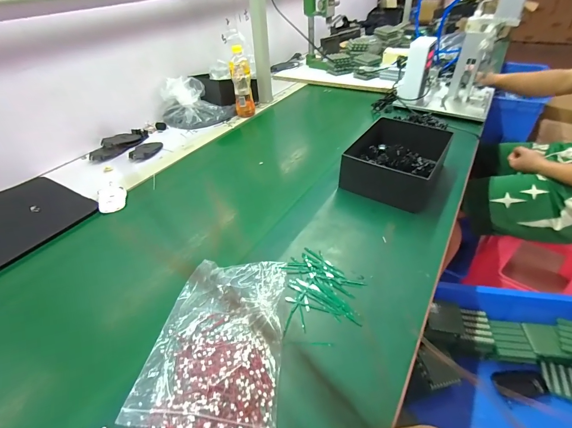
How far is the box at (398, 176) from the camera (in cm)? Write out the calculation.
Opposite edges: (343, 153), (436, 184)
Real span: about 23.0 cm
Apparent span = sqrt((436 - 343)^2 + (184 - 153)^2) = 98 px
Focal length: about 300 px
Depth = focal length * real span / apparent span = 300 * 23.0 / 98 = 70.4 cm
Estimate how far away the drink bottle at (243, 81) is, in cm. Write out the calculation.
Opposite edges: (236, 45), (247, 117)
Real span: about 24.6 cm
Apparent span = sqrt((247 - 236)^2 + (117 - 45)^2) = 73 px
Depth = focal length * real span / apparent span = 300 * 24.6 / 73 = 101.1 cm
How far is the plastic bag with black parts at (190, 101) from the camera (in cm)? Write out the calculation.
Opposite edges: (163, 106), (235, 106)
Real span: about 24.7 cm
Apparent span = 235 - 163 = 72 px
Depth = focal length * real span / apparent span = 300 * 24.7 / 72 = 102.9 cm
